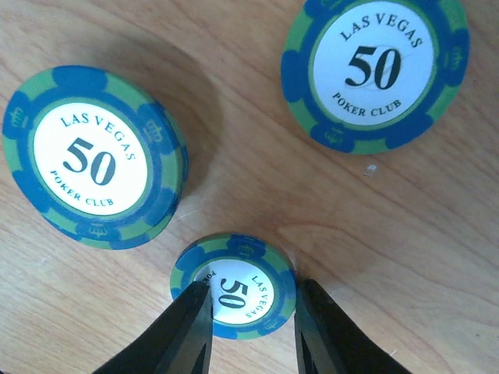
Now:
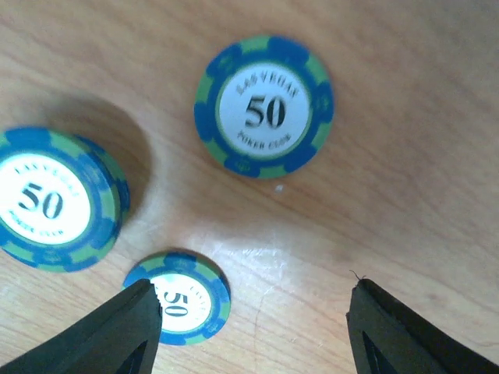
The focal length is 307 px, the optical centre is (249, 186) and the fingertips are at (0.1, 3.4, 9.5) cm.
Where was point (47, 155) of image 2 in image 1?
[101, 104]
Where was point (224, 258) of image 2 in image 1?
[294, 247]
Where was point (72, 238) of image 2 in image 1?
[122, 209]
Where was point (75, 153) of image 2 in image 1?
[135, 103]
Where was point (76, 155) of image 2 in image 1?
[137, 106]
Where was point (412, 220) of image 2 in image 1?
out of view
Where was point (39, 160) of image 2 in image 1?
[91, 110]
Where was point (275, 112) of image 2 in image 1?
[386, 68]
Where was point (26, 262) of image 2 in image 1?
[67, 234]
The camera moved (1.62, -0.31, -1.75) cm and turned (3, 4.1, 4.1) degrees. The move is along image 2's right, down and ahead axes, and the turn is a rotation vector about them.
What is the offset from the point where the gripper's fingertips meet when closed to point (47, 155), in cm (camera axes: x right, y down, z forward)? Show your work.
In image 1: (101, 104)
Lens distortion: small
With the camera's turn undone = (101, 104) rotated by (-3, -4.1, -4.1) degrees = (70, 130)
Parallax in y = 130 − 155 = -25 px
Pixels from centre = 130 − 186 = -56 px
Depth = (focal length × move down − pixels from centre × move ahead) / parallax = (307 × (-0.31) − (-56) × (-1.75)) / (-25) = (-95.17 − 98) / (-25) = -193.17 / (-25) = 7.7 cm
Right of the camera = (x − centre x) × depth / focal length = (47 − 249) × 7.7 / 307 = -5.1 cm
Down from the camera = (y − centre y) × depth / focal length = (155 − 186) × 7.7 / 307 = -0.8 cm
From the fingertips = (right, down, depth) − fingertips = (-5.1, -0.8, 7.7) − (0.1, 3.4, 9.5) = (-5.2, -4.2, -1.8) cm
Would the fingertips close on that exact spot? no
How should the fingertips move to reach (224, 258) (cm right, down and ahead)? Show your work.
In image 1: (294, 247)
Lens distortion: small
With the camera's turn undone = (294, 247) rotated by (-3, -4.1, -4.1) degrees = (277, 261)
Parallax in x = 277 − 224 = 53 px
Pixels from centre = 277 − 249 = 28 px
Depth = (focal length × move right − pixels from centre × move ahead) / parallax = (307 × 1.62 − 28 × (-1.75)) / 53 = (497.34 − (-49)) / 53 = 546.34 / 53 = 10.3 cm
Right of the camera = (x − centre x) × depth / focal length = (224 − 249) × 10.3 / 307 = -0.8 cm
Down from the camera = (y − centre y) × depth / focal length = (258 − 186) × 10.3 / 307 = 2.4 cm
From the fingertips = (right, down, depth) − fingertips = (-0.8, 2.4, 10.3) − (0.1, 3.4, 9.5) = (-0.9, -1.0, 0.8) cm
Would the fingertips close on that exact spot? maybe
